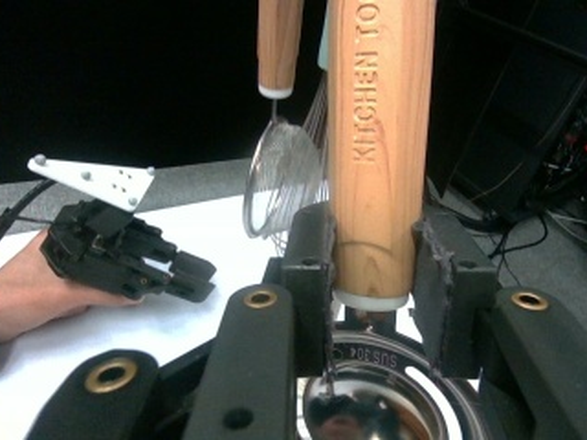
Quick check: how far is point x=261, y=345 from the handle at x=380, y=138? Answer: 5.3 centimeters
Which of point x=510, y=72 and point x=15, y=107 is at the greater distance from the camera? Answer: point x=510, y=72
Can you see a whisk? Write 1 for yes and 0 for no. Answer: 1
